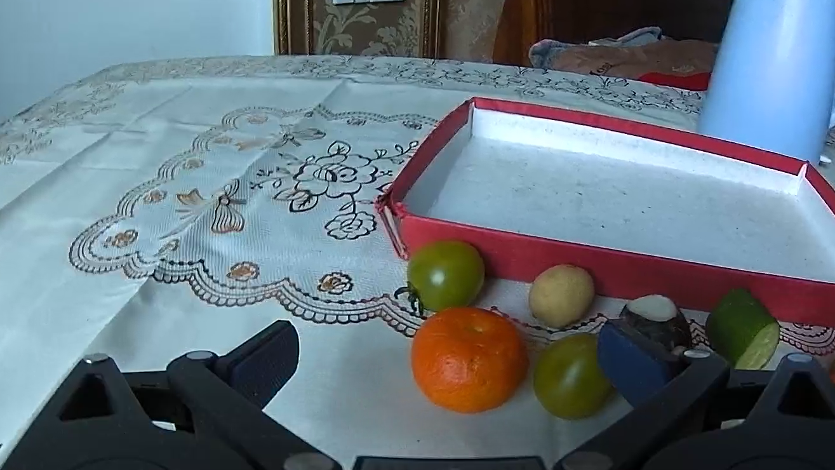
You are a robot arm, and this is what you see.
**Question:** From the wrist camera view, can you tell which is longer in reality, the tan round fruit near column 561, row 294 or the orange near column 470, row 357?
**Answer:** orange

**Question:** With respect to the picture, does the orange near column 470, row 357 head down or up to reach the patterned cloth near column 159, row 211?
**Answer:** up

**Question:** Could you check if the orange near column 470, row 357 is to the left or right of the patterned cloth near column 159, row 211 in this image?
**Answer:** right

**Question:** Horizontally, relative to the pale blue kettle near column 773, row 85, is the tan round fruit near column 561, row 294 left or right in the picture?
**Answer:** left

